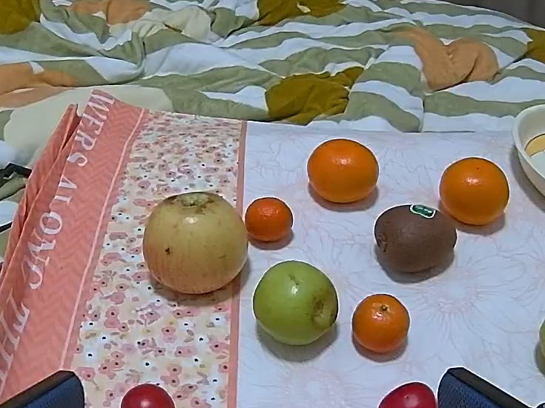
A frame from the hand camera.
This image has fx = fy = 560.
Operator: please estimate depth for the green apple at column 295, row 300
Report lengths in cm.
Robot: I'd estimate 33.2cm.
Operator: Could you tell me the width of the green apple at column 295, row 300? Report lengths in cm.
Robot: Around 5.2cm, I'd say.
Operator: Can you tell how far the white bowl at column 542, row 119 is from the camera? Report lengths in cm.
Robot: The camera is 53.1cm from the white bowl at column 542, row 119.
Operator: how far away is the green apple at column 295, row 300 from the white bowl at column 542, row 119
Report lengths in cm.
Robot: Best guess: 38.4cm.
